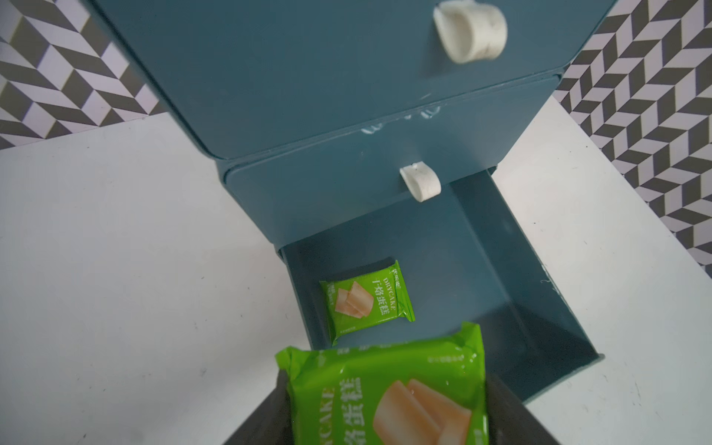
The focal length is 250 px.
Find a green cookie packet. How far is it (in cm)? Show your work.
Pixel: (367, 300)
Edge pixels: (328, 312), (407, 292)
Span in the image = √((407 − 328)² + (312 − 292)²) = 81 px
Physical span ≈ 7.3 cm
Distance from the camera = focal length × physical span ÷ span in the image = 250 × 7.3 ÷ 81 = 22.5 cm
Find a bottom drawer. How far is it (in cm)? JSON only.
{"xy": [475, 275], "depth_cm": 25.5}
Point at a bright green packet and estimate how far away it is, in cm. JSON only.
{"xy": [399, 394], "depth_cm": 8.6}
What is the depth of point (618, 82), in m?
0.36
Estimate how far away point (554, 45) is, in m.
0.13
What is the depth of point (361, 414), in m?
0.09
